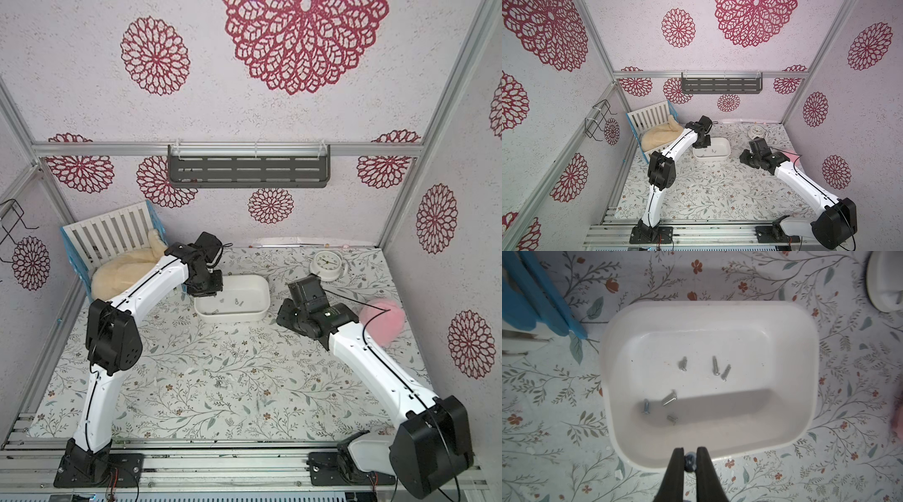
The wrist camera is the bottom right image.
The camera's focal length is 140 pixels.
How far does the camera sit from the held screw at (690,463)?
[1] 7.5 centimeters
[2] 12.9 centimeters
[1]
Depth to the storage box at (805,359), please.
[1] 8.4 centimeters
[2] 18.4 centimeters
[3] 12.5 centimeters
[2]
does the spot at (797,396) sit further than 12 centimeters away from the lens
[1] Yes
[2] No
[1]
